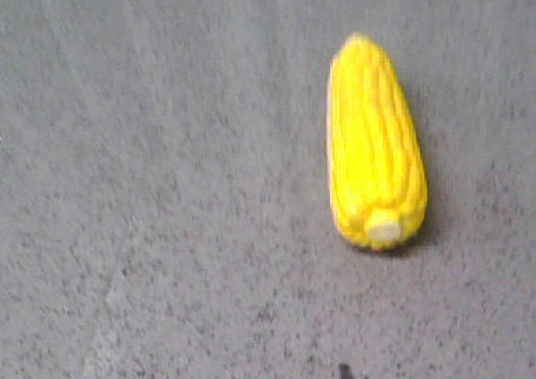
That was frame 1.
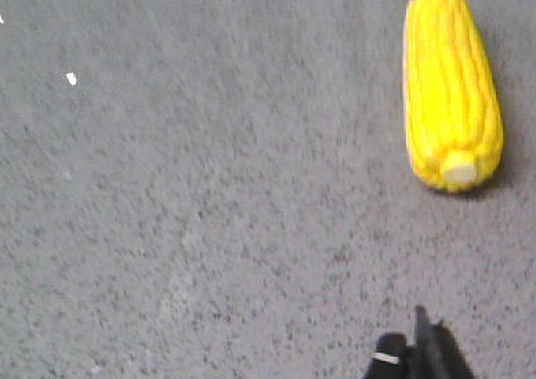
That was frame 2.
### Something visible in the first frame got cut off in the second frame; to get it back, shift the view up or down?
Up

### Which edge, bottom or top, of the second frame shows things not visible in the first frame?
Bottom

